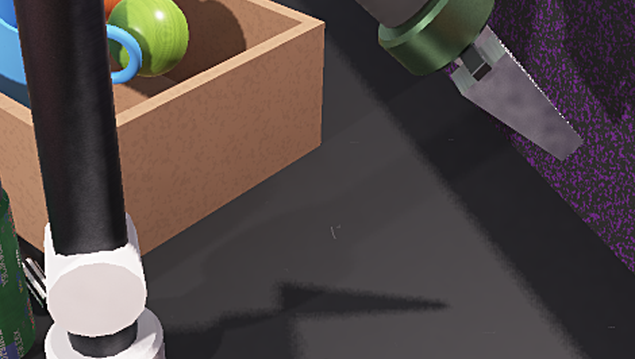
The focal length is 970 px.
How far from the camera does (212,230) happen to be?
0.76 m

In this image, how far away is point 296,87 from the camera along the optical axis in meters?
0.81

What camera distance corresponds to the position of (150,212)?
72.3 cm

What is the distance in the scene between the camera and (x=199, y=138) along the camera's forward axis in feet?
2.40

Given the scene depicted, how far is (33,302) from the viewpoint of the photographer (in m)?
0.69

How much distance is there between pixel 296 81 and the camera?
2.633ft
